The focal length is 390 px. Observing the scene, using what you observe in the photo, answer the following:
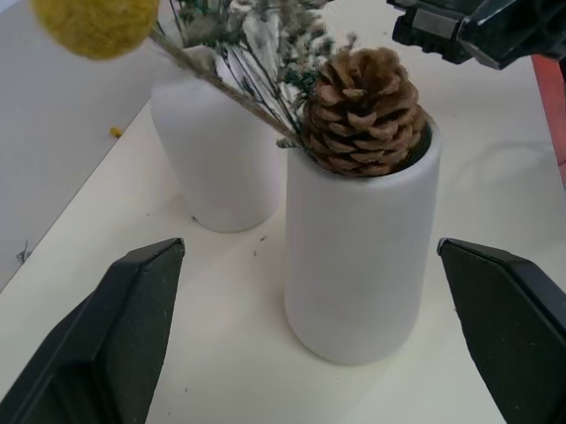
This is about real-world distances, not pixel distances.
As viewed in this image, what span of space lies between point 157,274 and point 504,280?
0.071 m

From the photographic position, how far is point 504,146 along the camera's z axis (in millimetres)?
320

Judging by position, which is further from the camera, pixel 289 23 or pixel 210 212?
pixel 210 212

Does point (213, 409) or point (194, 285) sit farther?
point (194, 285)

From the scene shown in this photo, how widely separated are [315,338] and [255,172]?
11.1 centimetres

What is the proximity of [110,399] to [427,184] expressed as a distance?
114 mm

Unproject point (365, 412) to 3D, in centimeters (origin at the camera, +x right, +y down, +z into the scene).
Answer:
(4.4, 10.7, 20.5)

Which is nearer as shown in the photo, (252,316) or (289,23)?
(289,23)

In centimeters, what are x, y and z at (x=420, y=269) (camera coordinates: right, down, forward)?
(6.1, 2.6, 17.4)

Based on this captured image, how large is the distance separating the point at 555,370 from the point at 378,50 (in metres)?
0.086

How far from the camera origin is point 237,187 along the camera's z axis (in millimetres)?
257

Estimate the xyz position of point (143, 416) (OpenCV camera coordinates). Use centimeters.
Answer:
(-2.7, 4.0, 7.3)

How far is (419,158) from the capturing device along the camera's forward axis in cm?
13.3

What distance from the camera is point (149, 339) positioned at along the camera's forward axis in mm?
76

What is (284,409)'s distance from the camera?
0.687 feet

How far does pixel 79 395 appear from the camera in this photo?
0.059m

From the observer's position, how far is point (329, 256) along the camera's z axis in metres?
0.157

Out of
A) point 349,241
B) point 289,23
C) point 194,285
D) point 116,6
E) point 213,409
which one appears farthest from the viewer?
point 194,285

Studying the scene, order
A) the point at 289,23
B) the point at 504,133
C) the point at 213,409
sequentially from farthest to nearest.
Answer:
the point at 504,133
the point at 213,409
the point at 289,23

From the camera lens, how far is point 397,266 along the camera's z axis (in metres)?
0.158

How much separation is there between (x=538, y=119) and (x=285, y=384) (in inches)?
12.04

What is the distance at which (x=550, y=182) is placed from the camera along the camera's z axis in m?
0.292

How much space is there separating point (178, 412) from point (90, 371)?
181 mm
